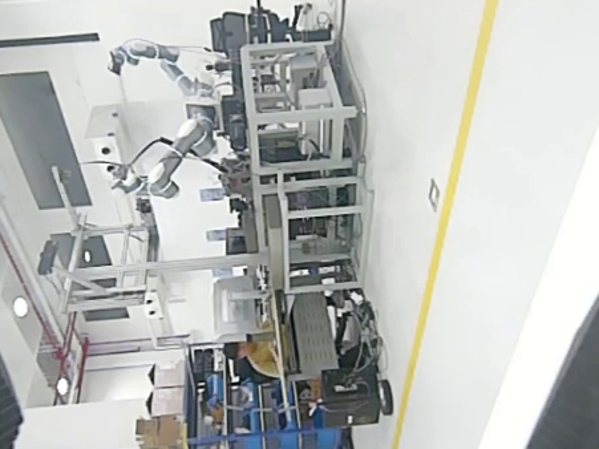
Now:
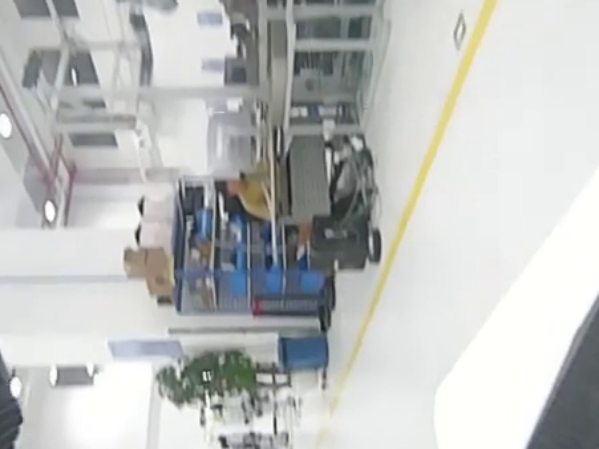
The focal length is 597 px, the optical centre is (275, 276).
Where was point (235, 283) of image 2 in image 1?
[250, 446]
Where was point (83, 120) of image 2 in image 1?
[95, 297]
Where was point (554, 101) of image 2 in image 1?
[528, 249]
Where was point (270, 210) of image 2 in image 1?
[279, 368]
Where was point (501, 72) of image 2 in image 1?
[477, 226]
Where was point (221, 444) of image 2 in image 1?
out of view
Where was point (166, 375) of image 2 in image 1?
out of view
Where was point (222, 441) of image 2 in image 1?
out of view
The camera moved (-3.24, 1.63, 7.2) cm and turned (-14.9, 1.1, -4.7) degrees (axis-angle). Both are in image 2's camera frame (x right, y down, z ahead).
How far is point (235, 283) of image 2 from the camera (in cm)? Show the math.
Match in image 1: (250, 446)
Lens distortion: small
With the camera's turn undone = (250, 446) rotated by (14.9, -1.1, 4.7) degrees = (233, 284)
Disparity in x = 233 - 235 = -2 px, too small to triangulate
Estimated depth: about 588.3 cm
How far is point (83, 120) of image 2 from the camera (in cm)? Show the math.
Match in image 1: (95, 297)
Lens distortion: small
With the camera's turn undone = (95, 297) rotated by (14.9, -1.1, 4.7) degrees = (82, 123)
Disparity in y = 123 - 120 = 3 px, too small to triangulate
Estimated depth: about 461.4 cm
